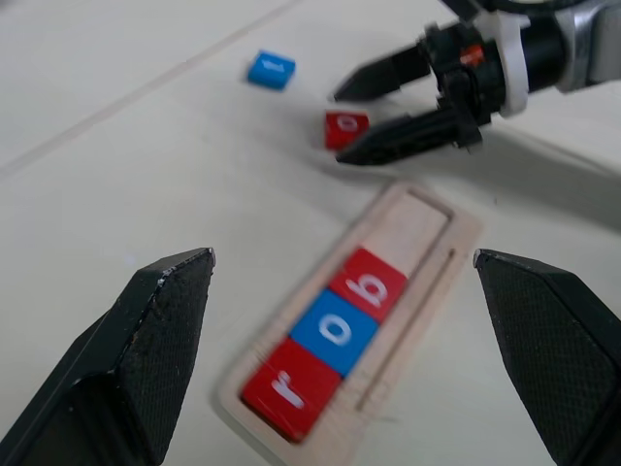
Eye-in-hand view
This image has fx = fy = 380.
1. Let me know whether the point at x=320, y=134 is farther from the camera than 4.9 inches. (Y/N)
Y
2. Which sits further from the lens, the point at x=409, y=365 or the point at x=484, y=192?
the point at x=484, y=192
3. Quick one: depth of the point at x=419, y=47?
approx. 9.8 inches
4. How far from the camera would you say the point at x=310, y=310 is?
approx. 7.1 inches
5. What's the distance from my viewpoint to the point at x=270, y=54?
approx. 11.0 inches
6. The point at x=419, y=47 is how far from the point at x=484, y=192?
approx. 4.1 inches
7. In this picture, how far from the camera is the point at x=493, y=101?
approx. 8.3 inches
